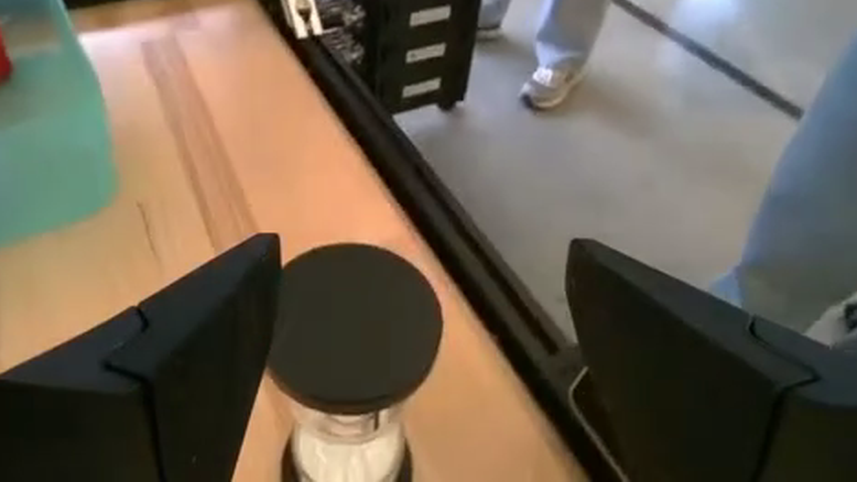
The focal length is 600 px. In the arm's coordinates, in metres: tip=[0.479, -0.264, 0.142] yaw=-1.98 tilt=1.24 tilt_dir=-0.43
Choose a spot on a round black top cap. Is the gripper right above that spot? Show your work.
Round black top cap: at (357, 325)
Spot straight below the gripper: (402, 378)
Error right in the image ≈ -0.010 m
Error up in the image ≈ 0.014 m
Image right, in the arm's axes = (cos(yaw), sin(yaw)) = (cos(-1.98), sin(-1.98)) = (-0.398, -0.917)
Image up, in the arm's axes = (-sin(yaw), cos(yaw)) = (0.917, -0.398)
Move = error right * image right + error up * image up = -0.010 * (-0.398, -0.917) + 0.014 * (0.917, -0.398) = (0.017, 0.004) m
Target = tip + move = (0.479, -0.264) + (0.017, 0.004) = (0.496, -0.260) m
Distance to move = sqrt(0.017^2 + 0.004^2) = 0.017 m
Lined up (within 0.02 m)? 0.017 < 0.02, so yes
